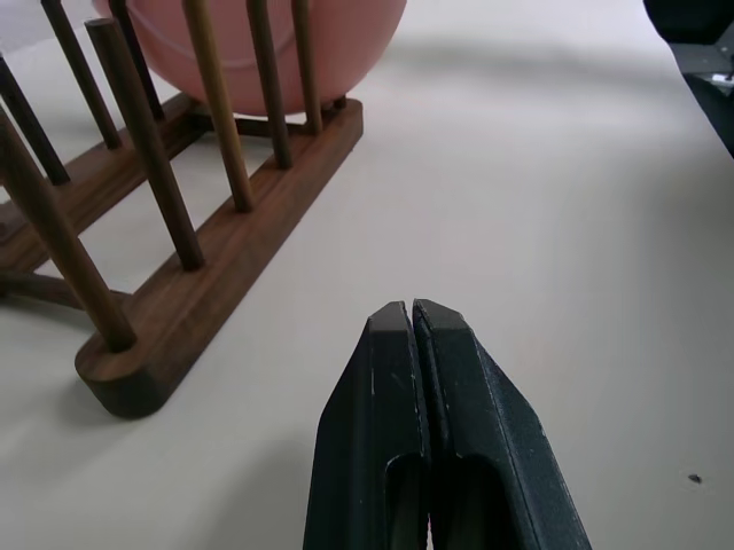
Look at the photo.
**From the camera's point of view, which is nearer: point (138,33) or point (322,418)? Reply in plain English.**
Point (322,418) is closest.

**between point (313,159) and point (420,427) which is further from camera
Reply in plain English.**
That's point (313,159).

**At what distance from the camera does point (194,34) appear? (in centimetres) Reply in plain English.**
Approximately 14.8 cm.

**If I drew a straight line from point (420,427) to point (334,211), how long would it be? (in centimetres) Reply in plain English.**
roughly 16.7 cm

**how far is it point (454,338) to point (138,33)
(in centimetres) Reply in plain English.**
25.6 cm

